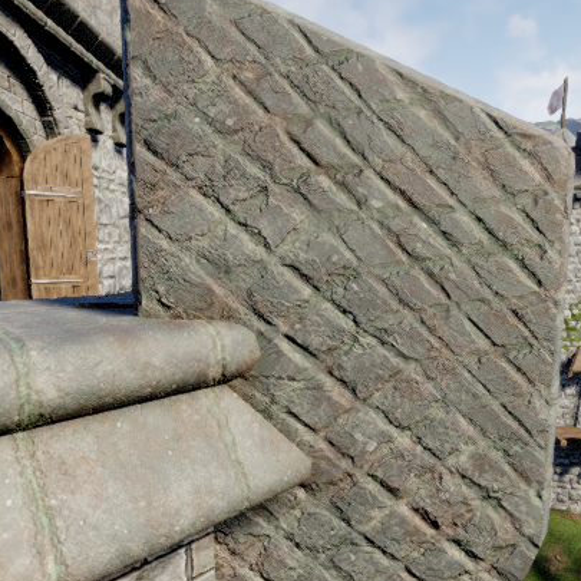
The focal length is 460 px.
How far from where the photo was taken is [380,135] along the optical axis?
1240 millimetres

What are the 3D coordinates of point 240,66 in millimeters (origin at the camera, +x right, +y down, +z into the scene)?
(-129, -587, 1247)

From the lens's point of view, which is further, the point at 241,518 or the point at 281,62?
the point at 241,518

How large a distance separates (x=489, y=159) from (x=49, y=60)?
7.19 meters

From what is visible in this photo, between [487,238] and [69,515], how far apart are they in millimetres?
1202

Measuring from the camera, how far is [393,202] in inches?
49.3

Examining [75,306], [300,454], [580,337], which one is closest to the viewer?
[300,454]

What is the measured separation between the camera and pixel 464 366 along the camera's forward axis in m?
1.28

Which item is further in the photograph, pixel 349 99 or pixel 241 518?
pixel 241 518

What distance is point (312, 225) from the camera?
4.17 feet

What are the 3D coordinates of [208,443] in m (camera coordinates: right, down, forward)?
(-0.21, 0.40, 1.19)

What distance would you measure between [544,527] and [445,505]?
1.04ft

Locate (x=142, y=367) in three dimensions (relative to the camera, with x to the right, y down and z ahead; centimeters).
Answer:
(-34, 18, 108)

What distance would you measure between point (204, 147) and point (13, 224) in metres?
6.02

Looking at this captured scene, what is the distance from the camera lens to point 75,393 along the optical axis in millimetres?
986

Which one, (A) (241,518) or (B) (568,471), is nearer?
(A) (241,518)

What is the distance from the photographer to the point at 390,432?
131cm

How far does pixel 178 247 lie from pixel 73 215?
5.89 m

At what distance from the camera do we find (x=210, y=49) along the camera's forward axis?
1.25 meters

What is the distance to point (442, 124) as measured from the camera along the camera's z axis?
1.23 metres

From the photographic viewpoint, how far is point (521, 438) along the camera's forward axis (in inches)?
50.7

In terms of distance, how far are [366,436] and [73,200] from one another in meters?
6.25

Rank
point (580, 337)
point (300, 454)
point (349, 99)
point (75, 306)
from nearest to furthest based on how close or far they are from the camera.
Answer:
point (349, 99), point (300, 454), point (75, 306), point (580, 337)
